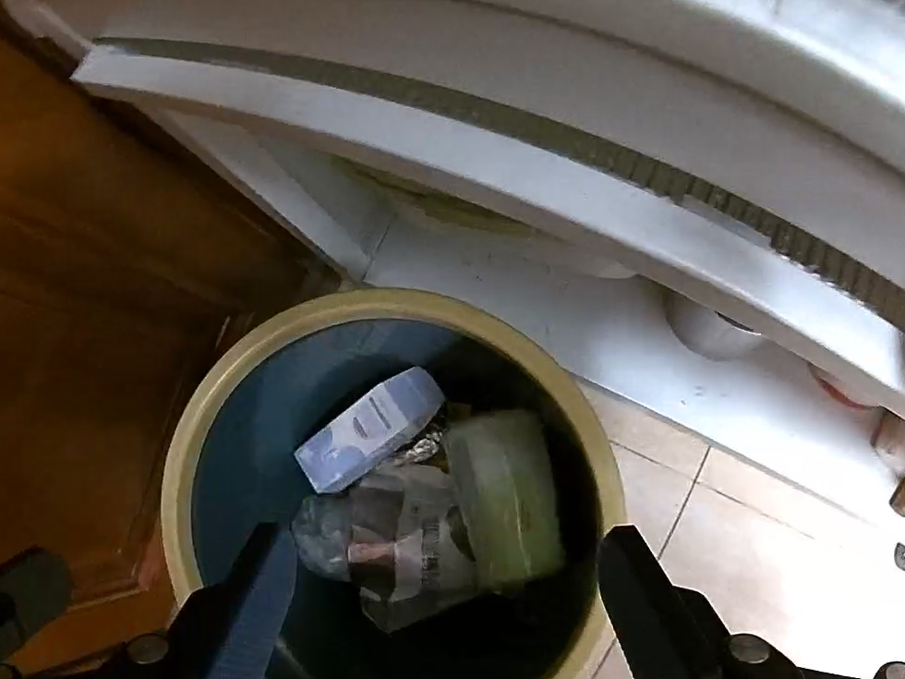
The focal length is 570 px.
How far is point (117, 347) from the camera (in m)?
0.300
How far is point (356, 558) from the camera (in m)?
0.378
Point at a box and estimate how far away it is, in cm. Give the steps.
Pixel: (370, 429)
Endpoints: (308, 480), (435, 382)
Size in pixels = sqrt((435 - 308)^2 + (480 - 382)^2) = 160 px
True size: about 10.8 cm
Distance from the camera = focal length * true size / size in pixels = 570 * 10.8 / 160 = 38.5 cm
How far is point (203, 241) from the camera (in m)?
0.329
